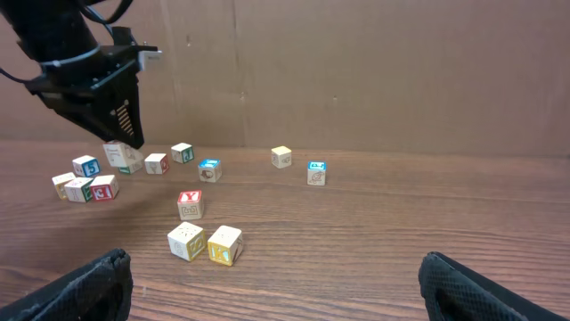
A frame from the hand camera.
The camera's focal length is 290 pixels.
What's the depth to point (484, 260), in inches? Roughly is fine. roughly 13 inches
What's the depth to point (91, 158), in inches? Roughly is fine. roughly 21 inches
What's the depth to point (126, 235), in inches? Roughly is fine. roughly 15 inches
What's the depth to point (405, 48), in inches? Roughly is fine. roughly 21 inches
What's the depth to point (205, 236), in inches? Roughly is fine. roughly 14 inches
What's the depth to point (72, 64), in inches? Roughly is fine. roughly 11 inches
